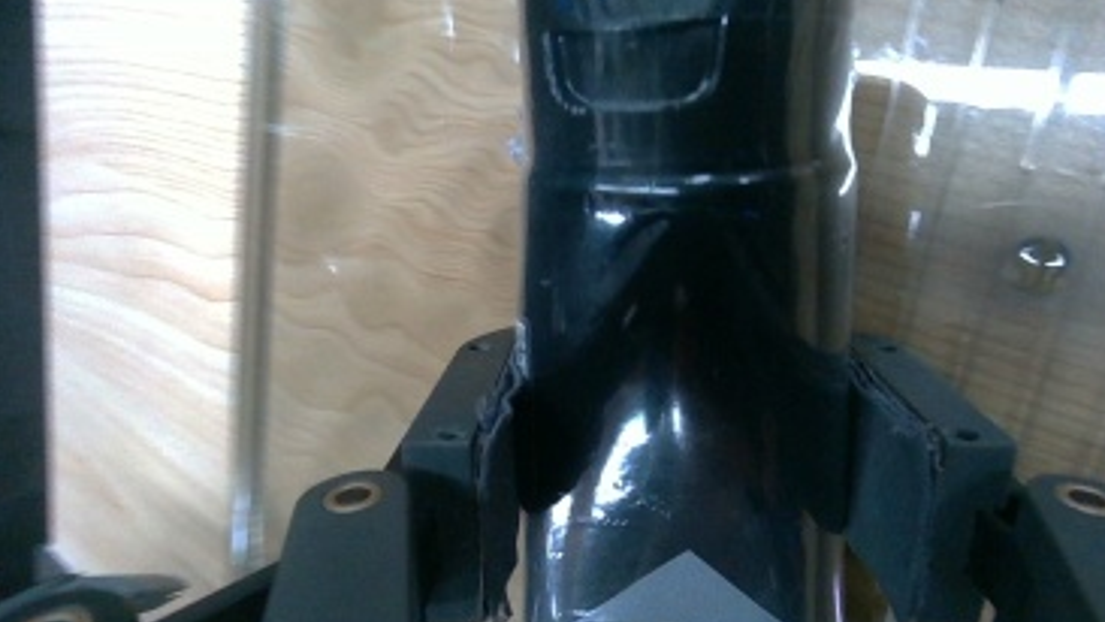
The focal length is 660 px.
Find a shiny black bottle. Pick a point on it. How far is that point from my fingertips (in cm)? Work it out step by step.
Where the fingertips would meet: at (669, 379), depth ≈ 11.2 cm
Shiny black bottle: at (692, 182), depth ≈ 7.2 cm
Ahead = object depth - fingertip depth = 7.2 - 11.2 = -4.0 cm
Right of the fingertips ≈ -0.1 cm
Down from the fingertips ≈ -2.4 cm
Total distance = √(ahead² + right² + down²) = √((-4.0)² + (-0.1)² + (-2.4)²) = 4.7 cm
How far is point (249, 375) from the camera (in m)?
0.21
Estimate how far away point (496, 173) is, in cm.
14.9
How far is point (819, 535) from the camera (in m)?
0.08
